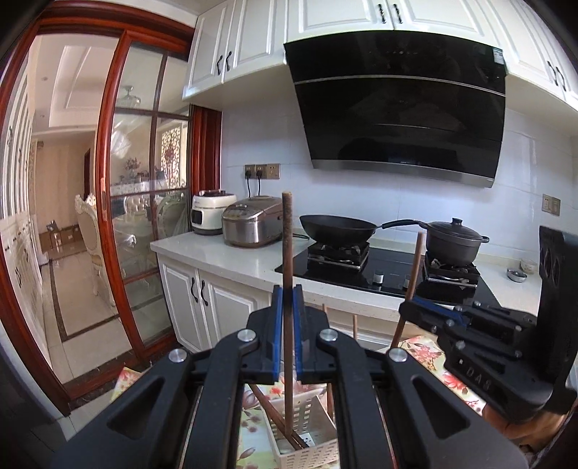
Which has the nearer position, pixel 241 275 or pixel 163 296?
pixel 241 275

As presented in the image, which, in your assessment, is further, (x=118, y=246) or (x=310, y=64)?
(x=118, y=246)

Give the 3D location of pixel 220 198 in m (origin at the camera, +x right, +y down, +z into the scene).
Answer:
(-0.371, -0.214, 1.182)

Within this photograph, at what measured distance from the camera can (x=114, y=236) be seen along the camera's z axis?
0.958m

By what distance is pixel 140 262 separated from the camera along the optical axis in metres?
1.142

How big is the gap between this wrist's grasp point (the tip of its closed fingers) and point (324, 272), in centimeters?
64.1

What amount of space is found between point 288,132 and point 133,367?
5.954 feet

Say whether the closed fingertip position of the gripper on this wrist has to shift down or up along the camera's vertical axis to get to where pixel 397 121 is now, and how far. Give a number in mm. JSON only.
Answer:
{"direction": "up", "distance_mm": 495}

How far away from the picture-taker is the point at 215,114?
1.339 metres

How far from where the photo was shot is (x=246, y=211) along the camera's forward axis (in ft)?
3.217

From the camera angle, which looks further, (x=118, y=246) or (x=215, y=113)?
(x=215, y=113)

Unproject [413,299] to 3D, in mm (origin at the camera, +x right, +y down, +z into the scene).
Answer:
(105, 52, 160)

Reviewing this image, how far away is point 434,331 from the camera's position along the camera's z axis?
0.411ft

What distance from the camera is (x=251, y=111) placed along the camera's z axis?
1257mm

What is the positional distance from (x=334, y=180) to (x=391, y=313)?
30.47 inches

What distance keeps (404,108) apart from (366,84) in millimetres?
175

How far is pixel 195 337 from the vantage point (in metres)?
1.085

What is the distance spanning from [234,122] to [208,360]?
5.083 ft

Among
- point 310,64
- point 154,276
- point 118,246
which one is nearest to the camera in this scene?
point 310,64

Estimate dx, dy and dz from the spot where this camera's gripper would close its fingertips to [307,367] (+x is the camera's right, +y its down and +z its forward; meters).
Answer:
(0.007, 0.009, -0.065)

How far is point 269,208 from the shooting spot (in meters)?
1.013

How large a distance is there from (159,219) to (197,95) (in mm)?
800

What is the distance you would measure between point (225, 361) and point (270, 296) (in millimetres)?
693

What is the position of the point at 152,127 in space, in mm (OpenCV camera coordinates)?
(-824, -670, 1057)

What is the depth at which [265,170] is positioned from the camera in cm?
129.3

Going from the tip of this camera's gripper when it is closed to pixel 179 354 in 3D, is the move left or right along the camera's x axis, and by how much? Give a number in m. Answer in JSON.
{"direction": "left", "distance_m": 0.039}

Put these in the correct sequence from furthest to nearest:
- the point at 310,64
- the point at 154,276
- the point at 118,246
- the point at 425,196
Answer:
the point at 154,276 → the point at 118,246 → the point at 425,196 → the point at 310,64
